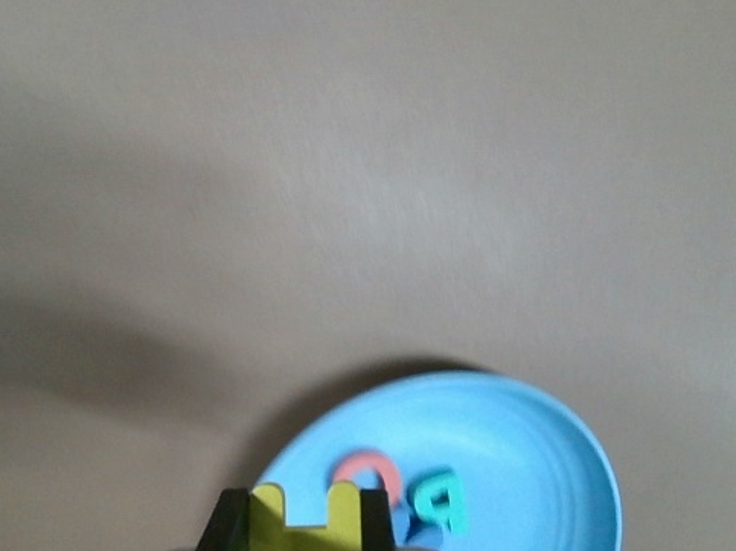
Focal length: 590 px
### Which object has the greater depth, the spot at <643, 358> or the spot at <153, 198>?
spot at <643, 358>

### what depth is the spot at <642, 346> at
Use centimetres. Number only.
31

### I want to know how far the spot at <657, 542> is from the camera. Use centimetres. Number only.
33

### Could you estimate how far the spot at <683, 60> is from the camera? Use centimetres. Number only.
29

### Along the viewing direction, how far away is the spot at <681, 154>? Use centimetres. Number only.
29

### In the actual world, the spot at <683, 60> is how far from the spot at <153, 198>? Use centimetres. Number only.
25

